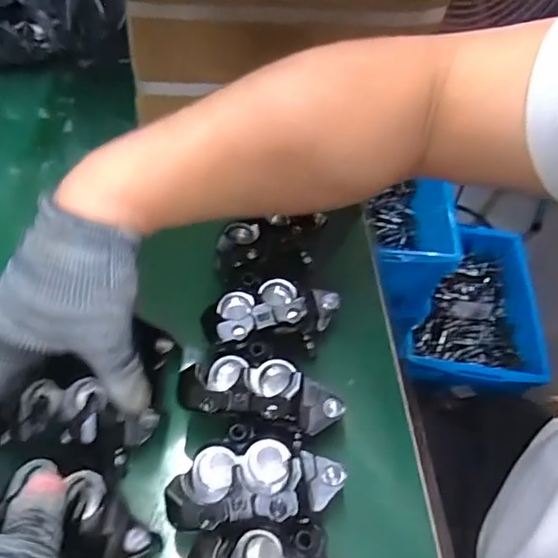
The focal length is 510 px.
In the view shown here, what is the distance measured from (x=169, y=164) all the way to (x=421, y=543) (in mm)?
486

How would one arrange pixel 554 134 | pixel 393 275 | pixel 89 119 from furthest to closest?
pixel 393 275 → pixel 89 119 → pixel 554 134

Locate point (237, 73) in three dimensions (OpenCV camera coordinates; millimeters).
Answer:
(-40, -182, 475)

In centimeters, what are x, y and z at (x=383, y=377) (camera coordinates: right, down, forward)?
(12.0, 11.9, 61.7)

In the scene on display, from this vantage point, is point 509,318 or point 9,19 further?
point 509,318

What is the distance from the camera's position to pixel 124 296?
269 millimetres

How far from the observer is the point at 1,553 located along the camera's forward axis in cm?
18.3

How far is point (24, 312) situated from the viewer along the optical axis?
256 millimetres

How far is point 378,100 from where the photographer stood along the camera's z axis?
0.313 meters

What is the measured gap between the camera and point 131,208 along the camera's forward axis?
26.6 centimetres

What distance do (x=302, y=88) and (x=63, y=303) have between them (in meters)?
0.177

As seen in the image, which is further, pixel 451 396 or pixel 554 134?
pixel 451 396

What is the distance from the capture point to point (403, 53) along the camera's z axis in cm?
31.8

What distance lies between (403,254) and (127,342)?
656 mm

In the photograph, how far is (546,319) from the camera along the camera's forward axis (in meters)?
1.122

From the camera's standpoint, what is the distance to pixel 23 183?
73.6 cm

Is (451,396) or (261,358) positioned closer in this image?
(261,358)

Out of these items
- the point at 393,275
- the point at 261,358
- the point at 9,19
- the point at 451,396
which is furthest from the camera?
the point at 451,396

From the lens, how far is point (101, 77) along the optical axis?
64.0 cm

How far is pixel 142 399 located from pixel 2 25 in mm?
508

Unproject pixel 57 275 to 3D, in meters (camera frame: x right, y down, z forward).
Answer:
(-0.114, -0.001, 0.254)

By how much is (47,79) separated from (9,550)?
597 mm

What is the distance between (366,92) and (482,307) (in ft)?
3.544
